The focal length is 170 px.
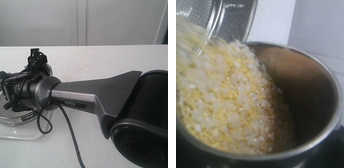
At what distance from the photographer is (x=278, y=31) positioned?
1.290 ft

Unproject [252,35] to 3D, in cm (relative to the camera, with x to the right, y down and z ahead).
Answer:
(-1.2, -8.5, 29.7)

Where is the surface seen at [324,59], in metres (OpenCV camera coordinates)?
(0.311, -0.119, 0.832)

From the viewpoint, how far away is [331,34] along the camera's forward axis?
0.788 meters

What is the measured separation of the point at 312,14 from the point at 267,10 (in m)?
0.567

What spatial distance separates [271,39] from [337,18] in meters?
0.535

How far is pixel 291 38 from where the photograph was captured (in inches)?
34.95

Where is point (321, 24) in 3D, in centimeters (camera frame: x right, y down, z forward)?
(28.6, -27.4, 79.7)

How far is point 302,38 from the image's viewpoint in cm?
85.9

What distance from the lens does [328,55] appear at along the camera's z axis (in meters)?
0.818

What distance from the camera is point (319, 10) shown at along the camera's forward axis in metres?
0.785

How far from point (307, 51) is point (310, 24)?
0.428ft

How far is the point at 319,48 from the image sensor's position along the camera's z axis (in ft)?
2.727

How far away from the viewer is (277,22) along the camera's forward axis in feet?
1.238

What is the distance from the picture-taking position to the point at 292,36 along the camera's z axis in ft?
2.884
